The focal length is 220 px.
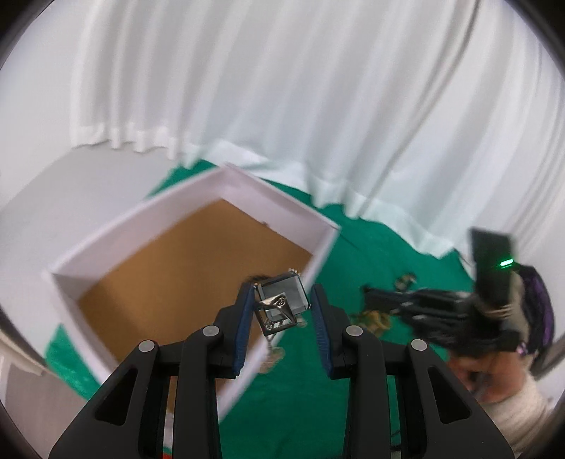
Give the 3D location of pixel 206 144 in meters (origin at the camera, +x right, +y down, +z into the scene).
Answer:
(-0.230, -0.278, 0.607)

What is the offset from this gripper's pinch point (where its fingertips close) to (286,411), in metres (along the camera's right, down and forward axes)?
(0.008, 0.235, 0.121)

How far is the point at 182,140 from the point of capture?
0.60m

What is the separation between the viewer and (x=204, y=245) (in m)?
0.44

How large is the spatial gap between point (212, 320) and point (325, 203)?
1.674ft

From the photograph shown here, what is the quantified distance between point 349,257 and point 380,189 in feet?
0.88

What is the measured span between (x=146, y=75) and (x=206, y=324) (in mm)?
722

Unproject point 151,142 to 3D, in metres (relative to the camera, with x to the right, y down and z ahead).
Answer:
(-0.463, -0.329, 0.630)

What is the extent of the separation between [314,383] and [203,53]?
80.7 cm

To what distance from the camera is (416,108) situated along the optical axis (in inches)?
18.68

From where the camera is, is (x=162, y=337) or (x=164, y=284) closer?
(x=162, y=337)

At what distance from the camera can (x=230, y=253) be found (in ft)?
1.46

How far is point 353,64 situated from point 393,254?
587 millimetres

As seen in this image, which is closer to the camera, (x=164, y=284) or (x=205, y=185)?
(x=164, y=284)

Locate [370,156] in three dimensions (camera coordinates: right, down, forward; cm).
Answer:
(27.4, -23.5, 59.5)

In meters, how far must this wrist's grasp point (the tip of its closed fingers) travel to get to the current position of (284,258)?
0.35

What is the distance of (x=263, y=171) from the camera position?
68.7 cm

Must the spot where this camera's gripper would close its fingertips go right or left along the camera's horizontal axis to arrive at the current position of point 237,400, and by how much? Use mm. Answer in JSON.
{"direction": "left", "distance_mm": 63}

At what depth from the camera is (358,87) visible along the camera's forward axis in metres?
0.46

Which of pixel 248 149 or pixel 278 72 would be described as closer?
pixel 278 72

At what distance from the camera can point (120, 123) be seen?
0.55m

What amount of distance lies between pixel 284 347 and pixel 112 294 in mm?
318

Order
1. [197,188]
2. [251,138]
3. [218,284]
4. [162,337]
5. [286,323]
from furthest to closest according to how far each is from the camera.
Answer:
[251,138] → [197,188] → [218,284] → [162,337] → [286,323]

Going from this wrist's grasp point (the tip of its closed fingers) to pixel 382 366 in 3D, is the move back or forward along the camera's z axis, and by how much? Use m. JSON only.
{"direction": "back", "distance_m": 0.074}

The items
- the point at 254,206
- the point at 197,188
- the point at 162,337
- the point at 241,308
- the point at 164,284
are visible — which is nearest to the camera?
the point at 241,308

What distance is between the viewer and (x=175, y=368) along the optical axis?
0.06 m

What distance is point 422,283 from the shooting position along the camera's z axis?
0.58 metres
